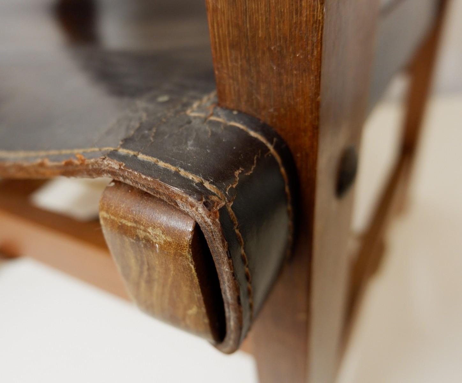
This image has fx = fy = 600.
direct distance the spot at (213, 283)–the dark circular peg at (346, 171): 5.4 cm
the spot at (213, 283) vs the dark circular peg farther: The dark circular peg
spatial distance the spot at (297, 101) to the spot at (235, 304): 5.0 cm
the spot at (241, 161) distance from viewpoint: 13.9 cm
